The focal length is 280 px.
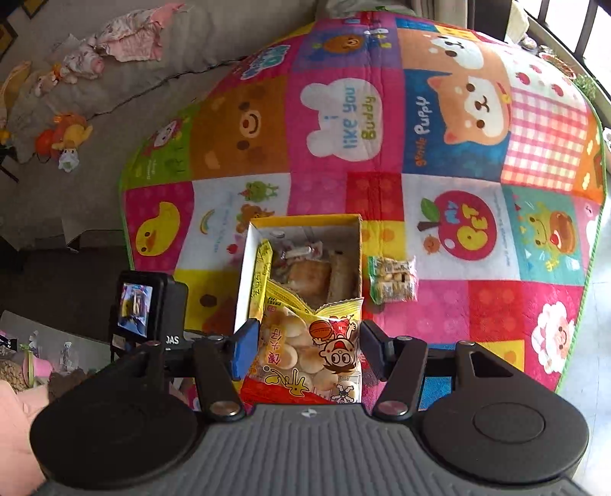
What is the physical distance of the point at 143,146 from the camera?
0.58 m

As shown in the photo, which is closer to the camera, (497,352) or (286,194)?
(497,352)

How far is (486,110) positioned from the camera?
37.0 centimetres

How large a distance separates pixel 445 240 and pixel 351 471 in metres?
0.44

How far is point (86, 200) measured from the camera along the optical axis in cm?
85.6

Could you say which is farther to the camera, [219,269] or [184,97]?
[184,97]

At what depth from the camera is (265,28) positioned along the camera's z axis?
765mm

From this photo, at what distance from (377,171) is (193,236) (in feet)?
1.18

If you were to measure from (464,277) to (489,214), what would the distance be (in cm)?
13.2

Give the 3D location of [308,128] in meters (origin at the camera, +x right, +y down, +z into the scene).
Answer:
(0.001, -0.220, 0.454)

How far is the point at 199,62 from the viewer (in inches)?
34.87

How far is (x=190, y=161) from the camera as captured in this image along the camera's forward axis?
20.27 inches

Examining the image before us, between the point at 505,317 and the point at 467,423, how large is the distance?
1.360 ft

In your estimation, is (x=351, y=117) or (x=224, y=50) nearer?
(x=351, y=117)

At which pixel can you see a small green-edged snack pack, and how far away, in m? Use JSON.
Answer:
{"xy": [393, 281], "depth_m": 0.405}

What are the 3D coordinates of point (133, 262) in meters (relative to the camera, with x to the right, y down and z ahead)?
(-0.375, 0.006, 0.543)

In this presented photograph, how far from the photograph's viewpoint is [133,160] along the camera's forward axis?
22.98 inches

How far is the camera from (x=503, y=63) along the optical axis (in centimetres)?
33.4

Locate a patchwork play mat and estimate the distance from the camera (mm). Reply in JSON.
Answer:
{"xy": [439, 313], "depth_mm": 388}
